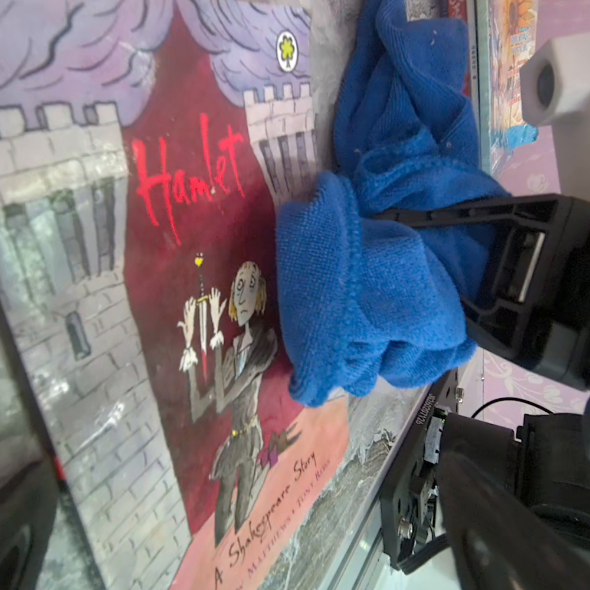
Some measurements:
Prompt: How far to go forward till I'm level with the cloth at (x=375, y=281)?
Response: Still 64 mm.

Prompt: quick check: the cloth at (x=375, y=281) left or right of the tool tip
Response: From what I can see, right.

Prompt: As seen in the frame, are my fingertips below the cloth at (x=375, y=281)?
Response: Yes.

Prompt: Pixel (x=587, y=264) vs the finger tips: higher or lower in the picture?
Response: In the picture, pixel (x=587, y=264) appears higher than the finger tips.

